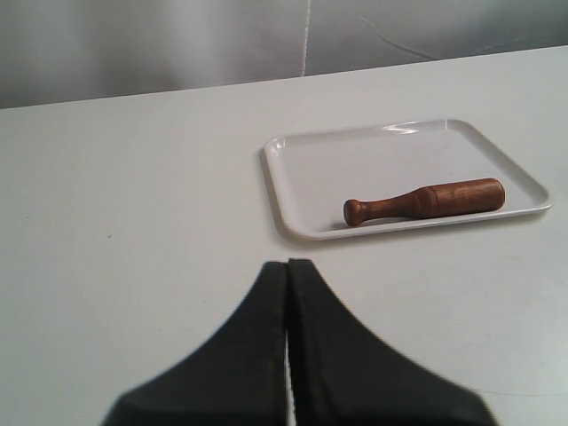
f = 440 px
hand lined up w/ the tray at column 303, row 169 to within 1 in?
no

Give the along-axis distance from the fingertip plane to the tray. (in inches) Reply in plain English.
I'd say 13.8 in.

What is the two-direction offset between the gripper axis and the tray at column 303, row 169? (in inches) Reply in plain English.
It's 0.8 in right and 2.7 in down.

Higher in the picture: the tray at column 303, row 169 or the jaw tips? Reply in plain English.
In the picture, the tray at column 303, row 169 appears higher than the jaw tips.

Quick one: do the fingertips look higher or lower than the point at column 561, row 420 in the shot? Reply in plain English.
In the shot, the fingertips appear higher than the point at column 561, row 420.

